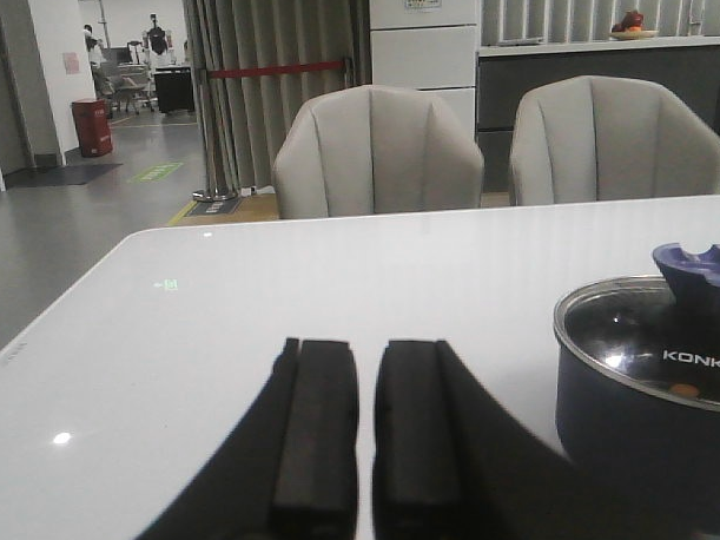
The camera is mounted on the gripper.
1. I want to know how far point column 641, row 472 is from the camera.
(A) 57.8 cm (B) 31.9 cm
B
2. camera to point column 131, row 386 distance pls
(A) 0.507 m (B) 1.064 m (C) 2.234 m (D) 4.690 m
A
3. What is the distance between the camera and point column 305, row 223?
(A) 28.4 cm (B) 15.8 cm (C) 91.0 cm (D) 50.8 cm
C
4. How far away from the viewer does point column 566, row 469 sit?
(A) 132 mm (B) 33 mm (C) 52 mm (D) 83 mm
D
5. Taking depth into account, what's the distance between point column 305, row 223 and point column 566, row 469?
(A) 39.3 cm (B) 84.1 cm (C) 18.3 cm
B
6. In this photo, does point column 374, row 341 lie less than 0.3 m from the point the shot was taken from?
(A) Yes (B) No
B
